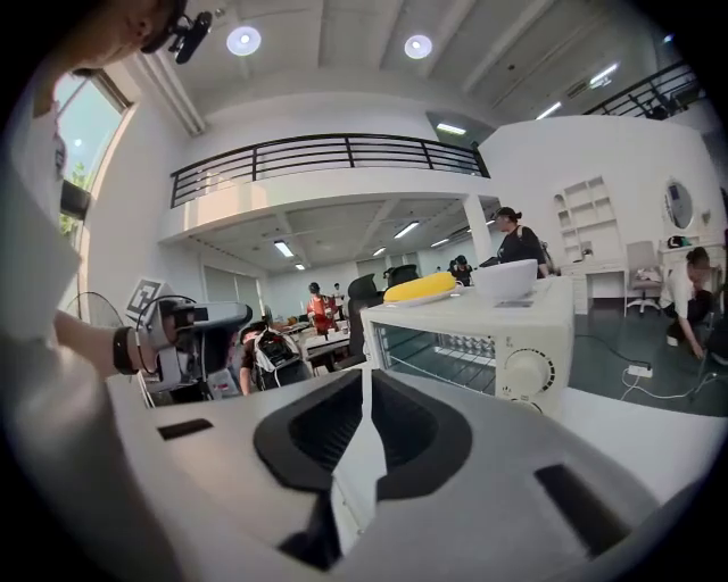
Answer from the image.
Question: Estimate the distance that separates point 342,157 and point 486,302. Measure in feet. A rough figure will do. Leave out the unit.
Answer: 11

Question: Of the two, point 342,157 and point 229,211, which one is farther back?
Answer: point 342,157

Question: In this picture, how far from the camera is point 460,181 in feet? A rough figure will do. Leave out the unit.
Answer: 9

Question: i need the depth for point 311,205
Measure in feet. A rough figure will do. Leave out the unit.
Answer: 8

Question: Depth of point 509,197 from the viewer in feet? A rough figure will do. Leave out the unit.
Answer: 9

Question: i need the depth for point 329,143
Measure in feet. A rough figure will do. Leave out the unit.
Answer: 8

